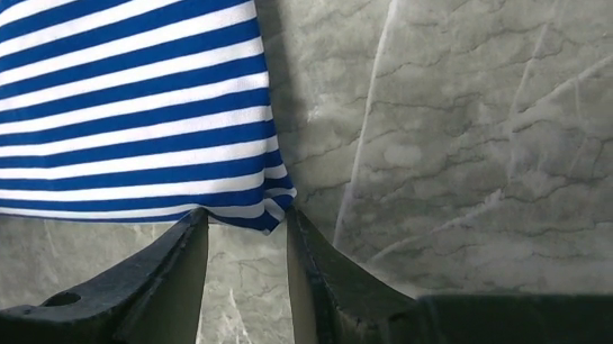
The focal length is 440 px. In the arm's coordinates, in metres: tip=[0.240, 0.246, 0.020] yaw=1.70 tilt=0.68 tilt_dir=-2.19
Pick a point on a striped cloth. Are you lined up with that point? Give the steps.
Striped cloth: at (79, 47)
Going straight down, the gripper lands at: (246, 221)
Gap right in the image ≈ -0.062 m
Gap up in the image ≈ 0.053 m
Image right, in the arm's axes = (cos(yaw), sin(yaw)) = (cos(1.70), sin(1.70)) = (-0.129, 0.992)
Image up, in the arm's axes = (-sin(yaw), cos(yaw)) = (-0.992, -0.129)
Move = gap right × image right + gap up × image up = -0.062 × (-0.129, 0.992) + 0.053 × (-0.992, -0.129) = (-0.045, -0.068) m
Goal = tip + move = (0.240, 0.246) + (-0.045, -0.068) = (0.195, 0.178) m
Distance to move = √((-0.045)² + (-0.068)²) = 0.082 m
Lined up (within 0.02 m)? 0.082 ≥ 0.02, so no
